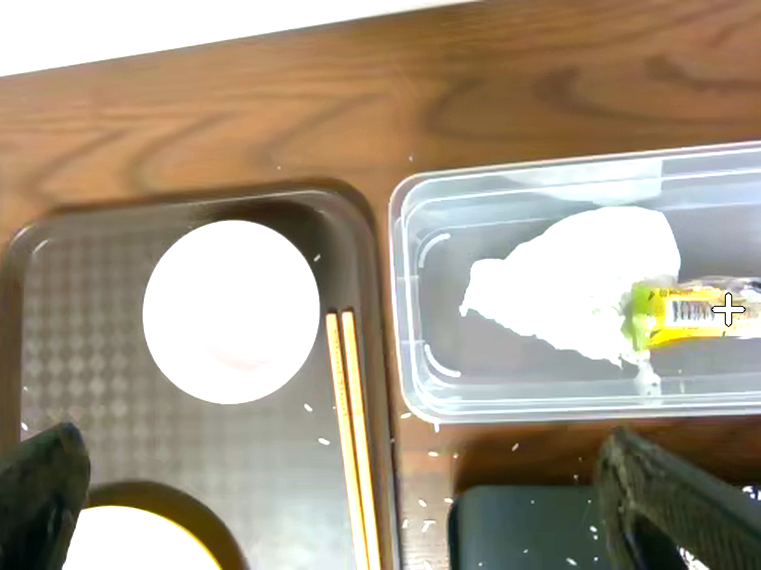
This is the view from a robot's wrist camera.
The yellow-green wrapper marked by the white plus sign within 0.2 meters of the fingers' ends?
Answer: no
